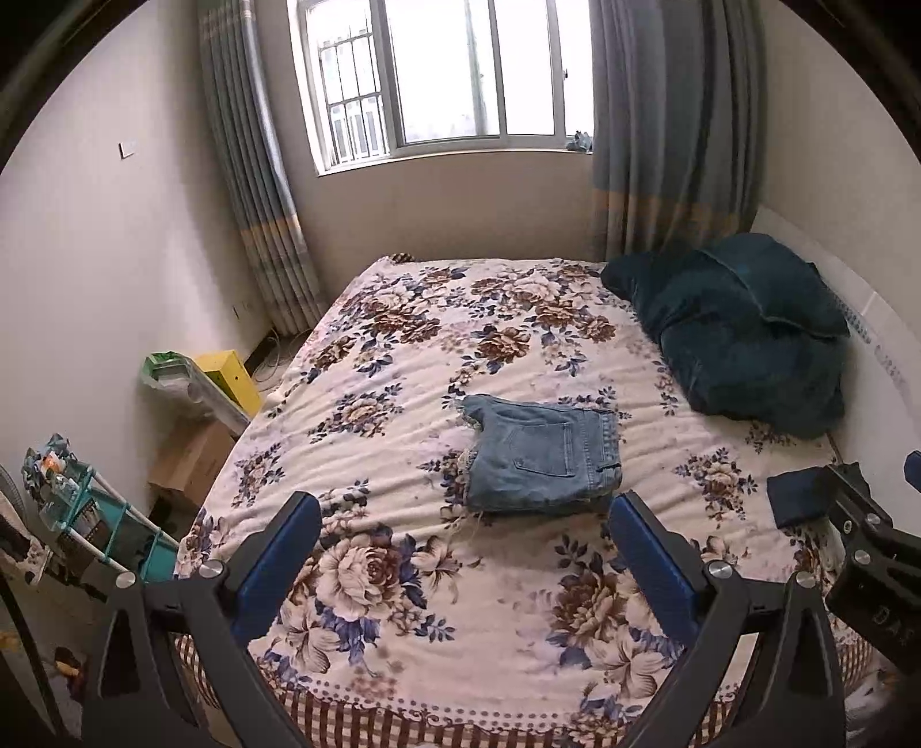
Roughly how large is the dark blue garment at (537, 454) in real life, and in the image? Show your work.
Real size: about 27.2 cm
Edges: (476, 453), (619, 457)
Size in pixels = sqrt((619 - 476)^2 + (457 - 453)^2) = 143 px
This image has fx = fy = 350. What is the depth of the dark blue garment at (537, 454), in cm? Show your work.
Depth = focal length * real size / size in pixels = 350 * 27.2 / 143 = 66.6 cm
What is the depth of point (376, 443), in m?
0.84
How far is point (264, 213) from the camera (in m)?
1.54
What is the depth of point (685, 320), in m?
0.88
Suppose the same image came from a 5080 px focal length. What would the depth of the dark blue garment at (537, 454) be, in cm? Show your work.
Depth = focal length * real size / size in pixels = 5080 * 27.2 / 143 = 966.3 cm
